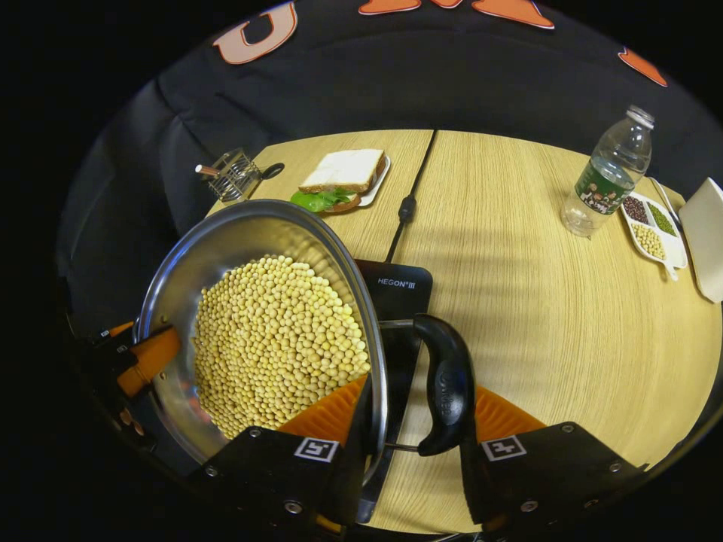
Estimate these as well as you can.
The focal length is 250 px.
| camera depth of the spot at pixel 231,208 (cm) | 19.2 |
| depth diff the spot at pixel 315,150 - the spot at pixel 503,286 (cm) | 20.4 |
| camera-to-steel pot @ 225,233 distance (cm) | 20.6 |
| the spot at pixel 269,420 rearward offset from the spot at pixel 373,376 (cm) | 5.3 |
| depth to the spot at pixel 318,372 (cm) | 17.0 |
| the spot at pixel 250,371 distance from lens (cm) | 18.7 |
